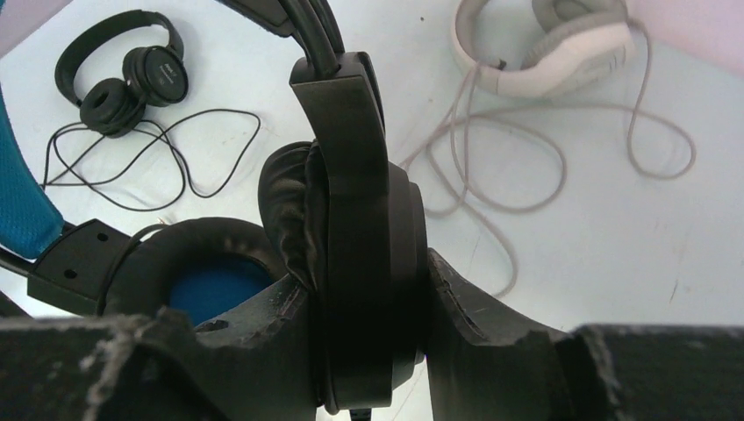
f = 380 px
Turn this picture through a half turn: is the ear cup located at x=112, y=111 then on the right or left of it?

right

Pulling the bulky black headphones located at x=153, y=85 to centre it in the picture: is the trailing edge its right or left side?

left

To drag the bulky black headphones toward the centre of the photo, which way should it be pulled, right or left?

right

